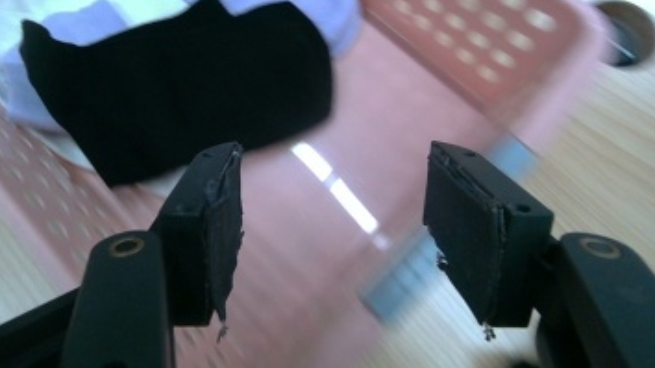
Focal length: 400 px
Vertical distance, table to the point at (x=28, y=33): 5.0cm.
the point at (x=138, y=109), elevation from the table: 2.7cm.
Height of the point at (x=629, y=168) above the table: 0.0cm.
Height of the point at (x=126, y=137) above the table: 2.7cm.
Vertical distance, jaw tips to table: 10.8cm.
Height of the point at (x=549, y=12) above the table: 7.5cm.
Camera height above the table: 21.8cm.
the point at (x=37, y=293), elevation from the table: 0.0cm.
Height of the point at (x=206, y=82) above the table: 2.0cm.
